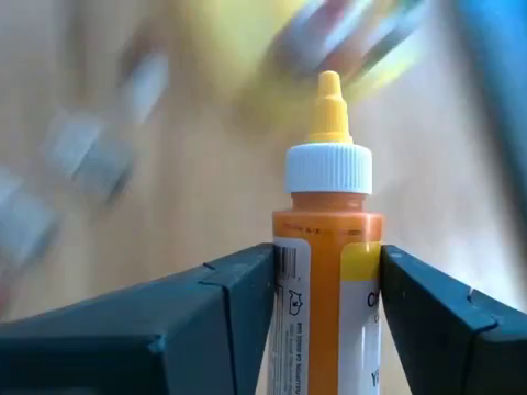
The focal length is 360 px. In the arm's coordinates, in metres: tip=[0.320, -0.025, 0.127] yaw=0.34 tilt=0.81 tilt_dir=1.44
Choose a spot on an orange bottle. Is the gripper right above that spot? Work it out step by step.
Orange bottle: pixel (326, 237)
Where the gripper would land: (332, 258)
Gap right in the picture: about -0.011 m
Gap up in the picture: about 0.002 m
Picture right, in the arm's axes = (cos(yaw), sin(yaw)) = (cos(0.34), sin(0.34)) = (0.943, 0.333)
Picture up, in the arm's axes = (-sin(yaw), cos(yaw)) = (-0.333, 0.943)
Move = gap right * picture right + gap up * picture up = -0.011 * (0.943, 0.333) + 0.002 * (-0.333, 0.943) = (-0.011, -0.002) m
Target = tip + move = (0.320, -0.025) + (-0.011, -0.002) = (0.309, -0.027) m
Distance to move = sqrt((-0.011)^2 + (-0.002)^2) = 0.011 m
Lined up (within 0.02 m)? 0.011 < 0.02, so yes
